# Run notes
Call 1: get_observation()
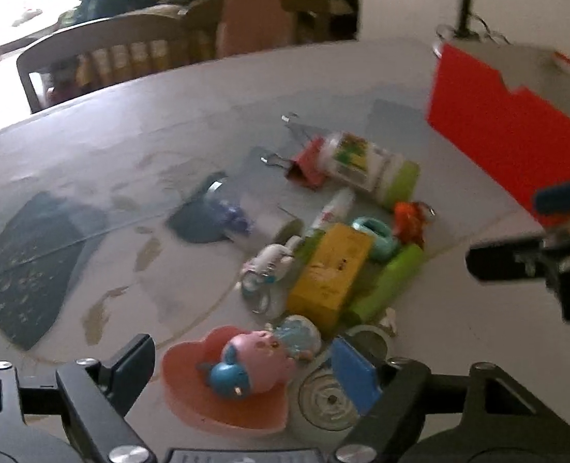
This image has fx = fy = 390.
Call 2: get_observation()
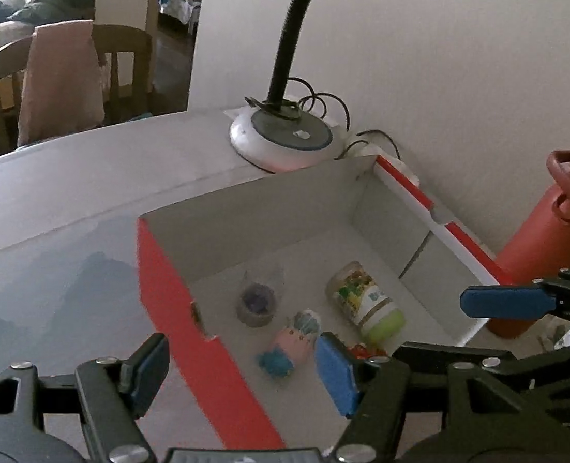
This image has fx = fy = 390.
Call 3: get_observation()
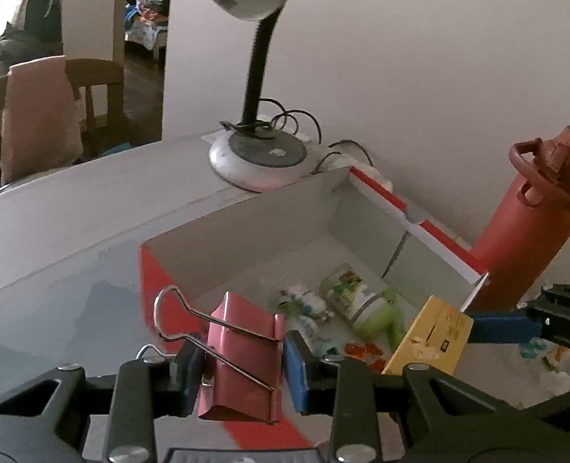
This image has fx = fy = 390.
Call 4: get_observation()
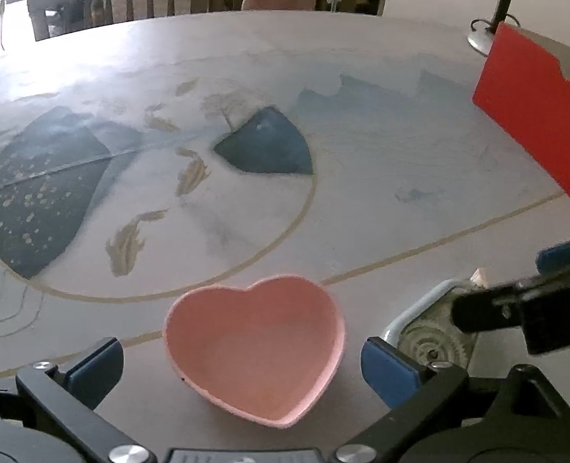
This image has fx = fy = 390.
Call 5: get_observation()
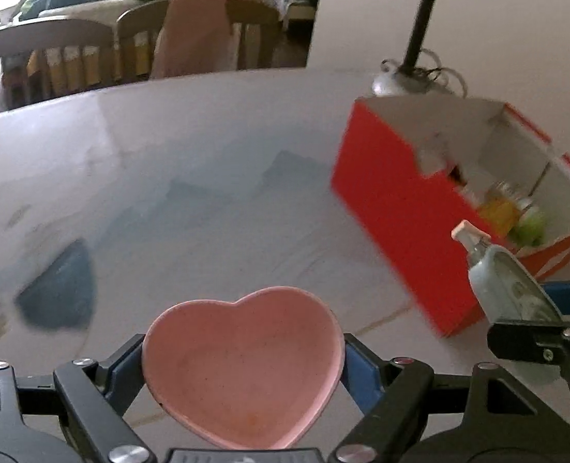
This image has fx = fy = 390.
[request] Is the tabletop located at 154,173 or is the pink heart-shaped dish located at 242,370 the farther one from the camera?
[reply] tabletop
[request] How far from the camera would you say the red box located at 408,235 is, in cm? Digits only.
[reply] 31.1
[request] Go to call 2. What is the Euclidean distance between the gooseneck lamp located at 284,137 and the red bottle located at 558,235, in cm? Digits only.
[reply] 36.7
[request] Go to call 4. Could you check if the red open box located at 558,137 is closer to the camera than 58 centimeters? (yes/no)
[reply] yes
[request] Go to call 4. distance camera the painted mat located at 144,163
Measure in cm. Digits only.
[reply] 24.1
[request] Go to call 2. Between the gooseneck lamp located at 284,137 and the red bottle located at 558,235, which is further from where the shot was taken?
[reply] gooseneck lamp
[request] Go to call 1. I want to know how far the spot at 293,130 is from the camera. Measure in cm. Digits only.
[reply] 40.3
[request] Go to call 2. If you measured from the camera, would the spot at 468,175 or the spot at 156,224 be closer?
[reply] spot at 156,224
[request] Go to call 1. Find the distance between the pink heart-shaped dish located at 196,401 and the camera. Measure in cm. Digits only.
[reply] 16.2
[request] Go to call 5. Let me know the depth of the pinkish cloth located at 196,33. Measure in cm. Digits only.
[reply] 87.1
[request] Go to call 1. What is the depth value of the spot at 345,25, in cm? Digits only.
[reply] 303.7
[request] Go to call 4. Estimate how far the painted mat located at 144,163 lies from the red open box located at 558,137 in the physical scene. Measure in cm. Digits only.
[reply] 36.5
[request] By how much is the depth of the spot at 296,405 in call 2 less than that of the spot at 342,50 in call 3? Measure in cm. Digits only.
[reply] 35.8
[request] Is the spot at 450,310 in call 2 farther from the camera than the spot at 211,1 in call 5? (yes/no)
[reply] no
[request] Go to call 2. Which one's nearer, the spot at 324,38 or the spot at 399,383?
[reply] spot at 399,383
